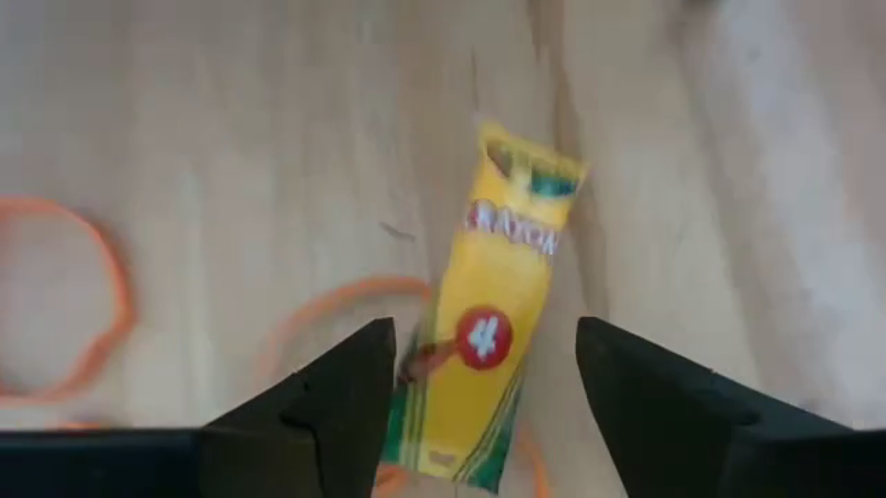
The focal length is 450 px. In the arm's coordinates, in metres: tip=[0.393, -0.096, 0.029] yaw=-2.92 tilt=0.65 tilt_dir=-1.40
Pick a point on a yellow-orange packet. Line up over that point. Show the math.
Yellow-orange packet: pixel (494, 299)
Where the gripper would land: (488, 331)
Gap right in the picture ≈ 0.002 m
Gap up in the picture ≈ 0.007 m
Picture right, in the arm's axes = (cos(yaw), sin(yaw)) = (cos(-2.92), sin(-2.92)) = (-0.976, -0.220)
Picture up, in the arm's axes = (-sin(yaw), cos(yaw)) = (0.220, -0.976)
Move = gap right * picture right + gap up * picture up = 0.002 * (-0.976, -0.220) + 0.007 * (0.220, -0.976) = (0.000, -0.007) m
Goal = tip + move = (0.393, -0.096) + (0.000, -0.007) = (0.393, -0.103) m
Length of the move = sqrt(0.000^2 + (-0.007)^2) = 0.007 m
Lined up to begin with (within 0.02 m)? 0.007 < 0.02, so yes
